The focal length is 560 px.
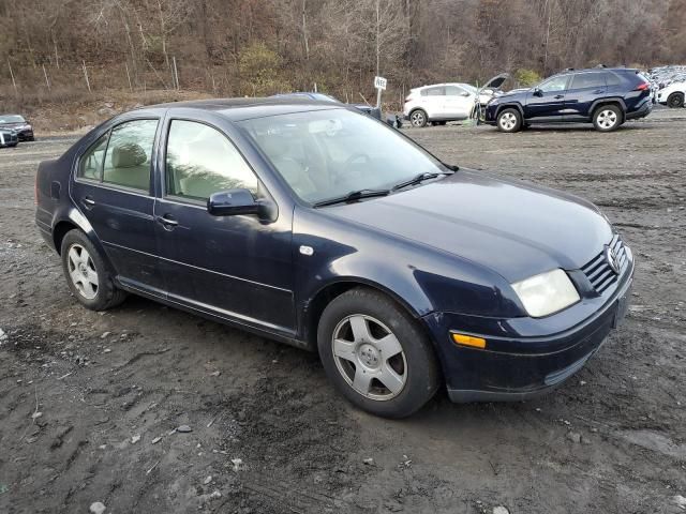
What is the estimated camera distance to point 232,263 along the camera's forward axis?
10.9 feet

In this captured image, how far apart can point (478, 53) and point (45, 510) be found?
206 feet

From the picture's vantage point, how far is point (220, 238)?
130 inches

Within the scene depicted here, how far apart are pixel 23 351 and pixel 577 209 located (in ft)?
12.6

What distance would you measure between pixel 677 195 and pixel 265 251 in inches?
256

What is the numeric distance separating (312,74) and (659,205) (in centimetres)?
4042

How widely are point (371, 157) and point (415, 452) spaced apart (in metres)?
1.89

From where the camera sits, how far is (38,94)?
36.4m

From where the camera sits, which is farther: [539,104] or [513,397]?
[539,104]

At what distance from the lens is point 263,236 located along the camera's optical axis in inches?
123

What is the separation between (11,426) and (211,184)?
5.74ft

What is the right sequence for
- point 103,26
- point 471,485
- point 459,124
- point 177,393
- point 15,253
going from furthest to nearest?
point 103,26 → point 459,124 → point 15,253 → point 177,393 → point 471,485

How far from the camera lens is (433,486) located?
8.19ft

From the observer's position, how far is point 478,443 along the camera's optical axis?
109 inches

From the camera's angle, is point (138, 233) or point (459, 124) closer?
point (138, 233)

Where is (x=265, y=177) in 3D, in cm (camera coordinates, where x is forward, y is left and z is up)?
(318, 44, 45)

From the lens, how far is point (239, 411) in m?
3.13

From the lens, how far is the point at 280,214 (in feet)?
10.1

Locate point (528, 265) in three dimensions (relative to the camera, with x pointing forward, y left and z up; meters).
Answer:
(2.61, -0.86, -0.04)

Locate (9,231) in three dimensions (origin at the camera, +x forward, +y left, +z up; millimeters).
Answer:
(7422, 4393, 331)

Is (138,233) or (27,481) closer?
(27,481)

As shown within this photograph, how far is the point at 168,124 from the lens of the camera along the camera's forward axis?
3.75 metres

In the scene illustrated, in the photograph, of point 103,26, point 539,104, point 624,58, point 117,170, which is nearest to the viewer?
point 117,170
